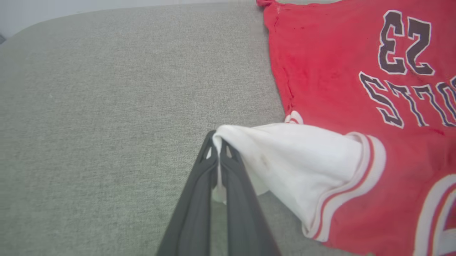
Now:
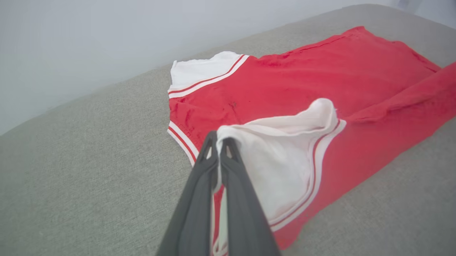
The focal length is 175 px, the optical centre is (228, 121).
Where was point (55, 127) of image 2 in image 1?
[93, 21]
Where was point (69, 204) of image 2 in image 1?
[87, 80]
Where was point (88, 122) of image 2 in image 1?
[126, 23]
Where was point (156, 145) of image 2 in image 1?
[190, 55]
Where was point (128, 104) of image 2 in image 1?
[171, 18]
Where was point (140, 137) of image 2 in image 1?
[175, 45]
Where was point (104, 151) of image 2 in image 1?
[136, 47]
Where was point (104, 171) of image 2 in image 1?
[131, 62]
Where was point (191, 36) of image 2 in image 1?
out of view
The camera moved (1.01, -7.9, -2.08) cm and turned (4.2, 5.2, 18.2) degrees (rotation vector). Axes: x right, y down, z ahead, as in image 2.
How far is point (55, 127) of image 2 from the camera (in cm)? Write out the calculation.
In image 1: (93, 21)
Lens distortion: too large to triangulate
Estimated depth ~ 29.5 cm
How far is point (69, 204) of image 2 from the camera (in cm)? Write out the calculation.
In image 1: (87, 80)
Lens distortion: too large to triangulate
Estimated depth ~ 19.9 cm
